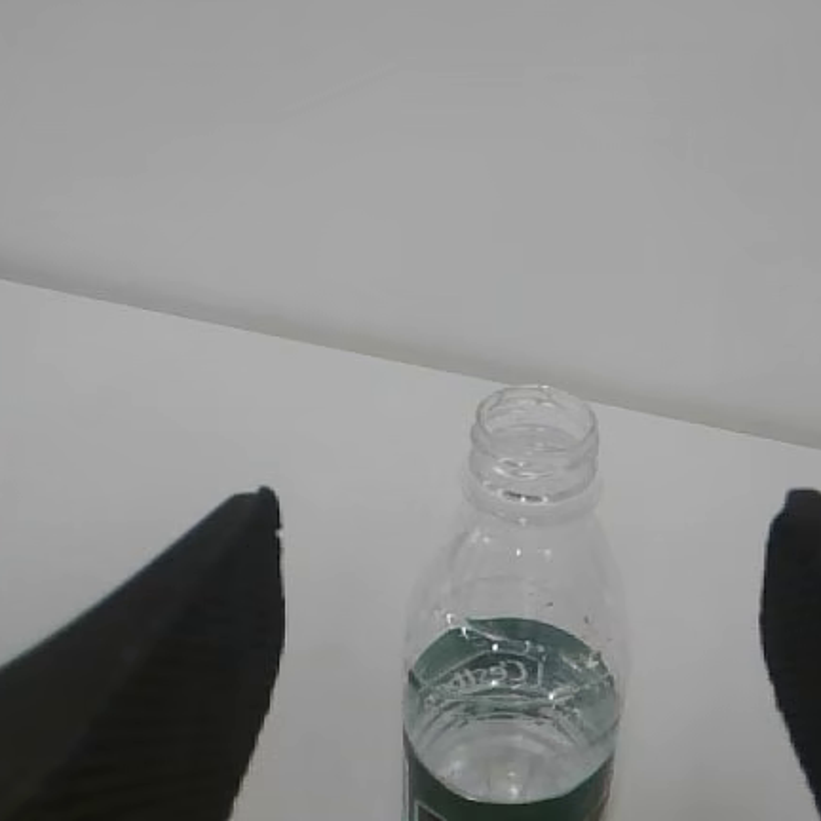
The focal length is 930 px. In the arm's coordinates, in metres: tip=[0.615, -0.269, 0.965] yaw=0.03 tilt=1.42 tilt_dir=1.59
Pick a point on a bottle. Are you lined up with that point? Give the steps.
Bottle: at (519, 652)
Going straight down, the gripper lands: below the picture
Offset right in the picture ≈ 0.011 m
Offset up in the picture ≈ 0.064 m
Picture right, in the arm's axes = (cos(yaw), sin(yaw)) = (cos(0.03), sin(0.03)) = (1.000, 0.030)
Picture up, in the arm's axes = (-sin(yaw), cos(yaw)) = (-0.030, 1.000)
Move = offset right × picture right + offset up × picture up = 0.011 × (1.000, 0.030) + 0.064 × (-0.030, 1.000) = (0.009, 0.064) m
Target = tip + move = (0.615, -0.269) + (0.009, 0.064) = (0.624, -0.205) m
Length of the move = √(0.009² + 0.064²) = 0.065 m
Lined up (within 0.02 m)? 0.065 ≥ 0.02, so no
